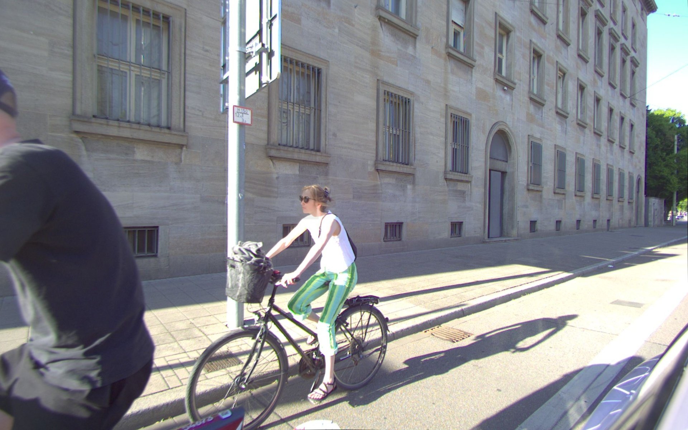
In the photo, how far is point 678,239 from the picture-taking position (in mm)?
19277

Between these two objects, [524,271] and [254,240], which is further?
[524,271]

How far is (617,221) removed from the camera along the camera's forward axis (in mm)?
26303

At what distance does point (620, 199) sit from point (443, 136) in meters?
23.1

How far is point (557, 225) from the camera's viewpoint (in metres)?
18.6

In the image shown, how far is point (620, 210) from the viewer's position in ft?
88.3

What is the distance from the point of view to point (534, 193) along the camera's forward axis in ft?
54.6

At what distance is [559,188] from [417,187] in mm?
11640

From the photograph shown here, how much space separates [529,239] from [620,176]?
1756 centimetres

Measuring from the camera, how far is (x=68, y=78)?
1002mm

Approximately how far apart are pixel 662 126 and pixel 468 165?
4745 centimetres

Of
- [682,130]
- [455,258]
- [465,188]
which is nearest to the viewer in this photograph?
[455,258]

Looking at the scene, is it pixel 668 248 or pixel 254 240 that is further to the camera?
pixel 668 248

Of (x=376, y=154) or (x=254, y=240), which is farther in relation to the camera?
(x=376, y=154)

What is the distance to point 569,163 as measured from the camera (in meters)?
19.6

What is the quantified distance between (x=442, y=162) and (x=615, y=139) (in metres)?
21.6

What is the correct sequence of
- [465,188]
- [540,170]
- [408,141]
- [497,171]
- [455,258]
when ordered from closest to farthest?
[455,258] < [408,141] < [465,188] < [497,171] < [540,170]

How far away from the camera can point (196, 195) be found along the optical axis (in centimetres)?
667

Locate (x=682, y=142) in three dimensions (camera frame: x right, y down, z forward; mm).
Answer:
(42163, -8070, 43677)

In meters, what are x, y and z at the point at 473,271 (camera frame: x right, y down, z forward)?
(3.01, 1.30, 7.98)

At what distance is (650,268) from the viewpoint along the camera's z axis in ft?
31.5

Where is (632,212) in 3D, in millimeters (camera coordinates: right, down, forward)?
(24118, 129, 29282)

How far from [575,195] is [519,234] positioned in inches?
298
